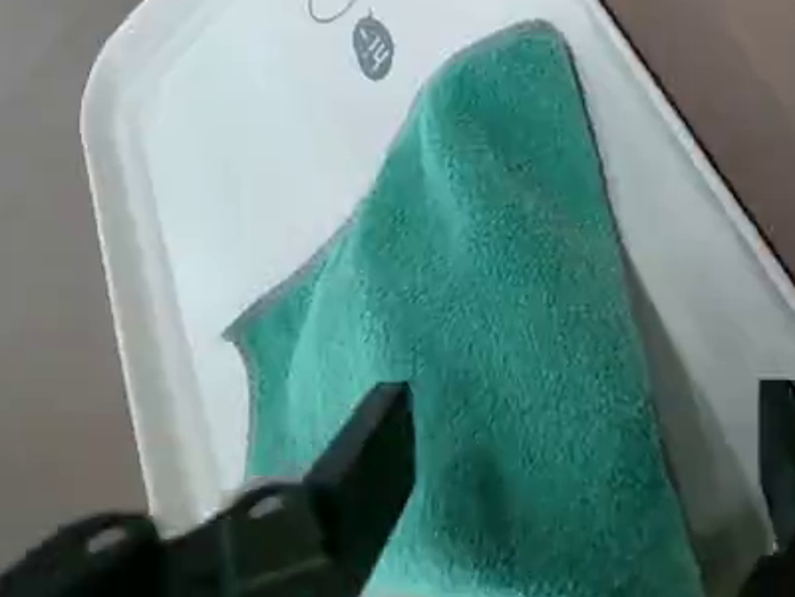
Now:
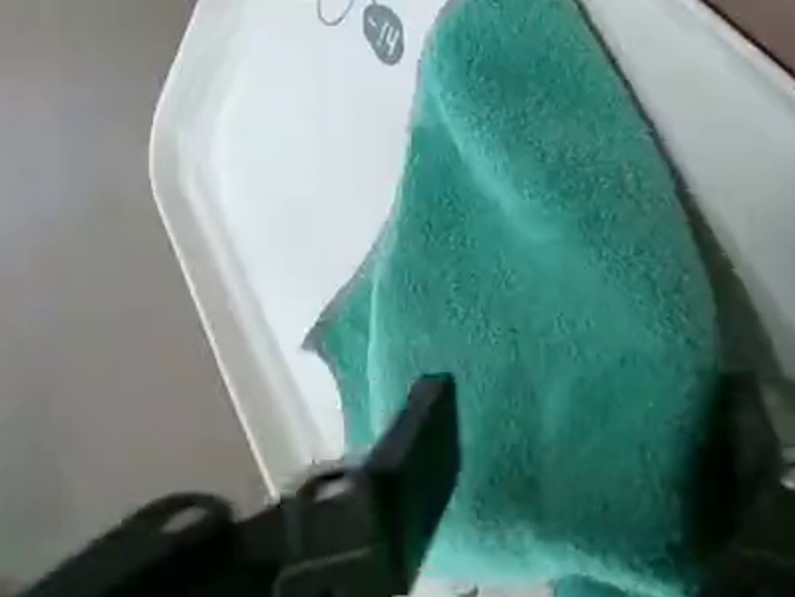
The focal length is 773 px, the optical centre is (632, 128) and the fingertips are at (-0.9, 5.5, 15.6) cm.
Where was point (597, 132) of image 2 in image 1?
[569, 211]
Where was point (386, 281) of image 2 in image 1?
[331, 289]
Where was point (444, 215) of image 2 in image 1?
[407, 242]
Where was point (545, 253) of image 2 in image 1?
[507, 305]
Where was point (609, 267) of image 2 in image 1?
[568, 333]
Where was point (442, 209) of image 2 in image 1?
[405, 236]
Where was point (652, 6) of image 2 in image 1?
[639, 113]
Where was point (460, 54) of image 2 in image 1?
[458, 98]
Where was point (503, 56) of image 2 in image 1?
[498, 114]
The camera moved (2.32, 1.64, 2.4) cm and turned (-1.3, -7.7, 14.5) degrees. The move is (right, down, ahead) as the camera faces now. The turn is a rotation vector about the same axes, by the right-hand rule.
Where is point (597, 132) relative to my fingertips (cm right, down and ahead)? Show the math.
Same point in image 1: (569, 211)
Lens distortion: small
With the camera's turn undone = (569, 211) rotated by (1.3, 7.7, -14.5) degrees = (693, 193)
Shift in x = 693 - 597 = 96 px
Pixels from centre = 693 - 632 = 61 px
Depth = (focal length · move right - pixels from centre · move ahead) / shift = (773 · 2.32 - 61 · 2.4) / 96 = (1793.36 - 146.4) / 96 = 1646.96 / 96 = 17.2 cm
Right of the camera = (x - centre x) · depth / focal length = (597 - 632) · 17.2 / 773 = -0.8 cm
Down from the camera = (y - centre y) · depth / focal length = (132 - 128) · 17.2 / 773 = 0.1 cm
From the fingertips = (right, down, depth) - fingertips = (-0.8, 0.1, 17.2) - (-0.9, 5.5, 15.6) = (0.1, -5.4, 1.6) cm
Between the fingers? no
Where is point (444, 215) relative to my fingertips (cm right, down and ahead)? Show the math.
Same point in image 1: (407, 242)
Lens distortion: small
With the camera's turn undone = (407, 242) rotated by (1.3, 7.7, -14.5) degrees = (548, 260)
Shift in x = 548 - 444 = 104 px
Pixels from centre = 548 - 632 = -84 px
Depth = (focal length · move right - pixels from centre · move ahead) / shift = (773 · 2.32 - (-84) · 2.4) / 104 = (1793.36 - (-201.6)) / 104 = 1994.96 / 104 = 19.2 cm
Right of the camera = (x - centre x) · depth / focal length = (444 - 632) · 19.2 / 773 = -4.7 cm
Down from the camera = (y - centre y) · depth / focal length = (215 - 128) · 19.2 / 773 = 2.2 cm
From the fingertips = (right, down, depth) - fingertips = (-4.7, 2.2, 19.2) - (-0.9, 5.5, 15.6) = (-3.8, -3.3, 3.6) cm
Between the fingers? no
